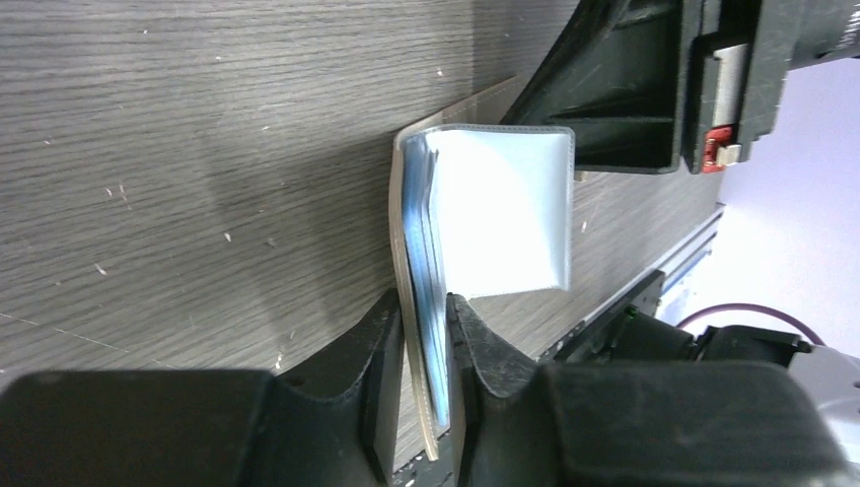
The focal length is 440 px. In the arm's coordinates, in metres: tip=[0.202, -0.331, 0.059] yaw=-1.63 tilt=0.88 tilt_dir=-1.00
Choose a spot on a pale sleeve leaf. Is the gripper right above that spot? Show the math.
Pale sleeve leaf: at (507, 208)
Where the gripper would land: (422, 298)
Offset right in the picture ≈ 0.047 m
Offset up in the picture ≈ 0.021 m
Picture right, in the arm's axes = (cos(yaw), sin(yaw)) = (cos(-1.63), sin(-1.63)) = (-0.059, -0.998)
Picture up, in the arm's axes = (-sin(yaw), cos(yaw)) = (0.998, -0.059)
Move = offset right * picture right + offset up * picture up = 0.047 * (-0.059, -0.998) + 0.021 * (0.998, -0.059) = (0.018, -0.048) m
New position = tip + move = (0.202, -0.331) + (0.018, -0.048) = (0.220, -0.379) m
Distance to move = sqrt(0.018^2 + (-0.048)^2) = 0.051 m
Lined up (within 0.02 m)? 0.051 >= 0.02, so no
